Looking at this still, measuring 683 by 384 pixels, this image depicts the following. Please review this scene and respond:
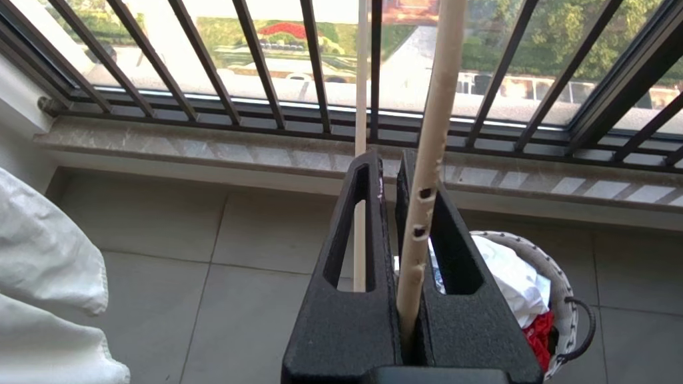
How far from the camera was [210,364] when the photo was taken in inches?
50.84

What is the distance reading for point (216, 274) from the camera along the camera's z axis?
1374 millimetres

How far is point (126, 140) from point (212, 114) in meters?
0.27

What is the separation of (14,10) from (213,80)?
0.43m

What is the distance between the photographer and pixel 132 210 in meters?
1.46

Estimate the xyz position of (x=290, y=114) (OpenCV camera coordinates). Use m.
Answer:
(-0.137, -0.212, 1.178)

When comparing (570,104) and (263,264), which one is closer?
(570,104)

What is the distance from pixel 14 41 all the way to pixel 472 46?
3.439ft

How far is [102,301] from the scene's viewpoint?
96.1cm

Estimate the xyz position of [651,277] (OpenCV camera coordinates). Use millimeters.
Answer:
(935, 259, 1290)

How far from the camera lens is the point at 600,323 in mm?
1257

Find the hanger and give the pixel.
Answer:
(437, 123)

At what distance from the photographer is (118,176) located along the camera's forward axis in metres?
1.49

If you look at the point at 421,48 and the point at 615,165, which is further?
the point at 615,165

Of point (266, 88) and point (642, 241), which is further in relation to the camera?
point (642, 241)

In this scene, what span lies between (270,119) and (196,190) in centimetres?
45.0

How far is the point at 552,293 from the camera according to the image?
1.00 meters

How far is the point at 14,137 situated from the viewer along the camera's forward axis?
4.145ft
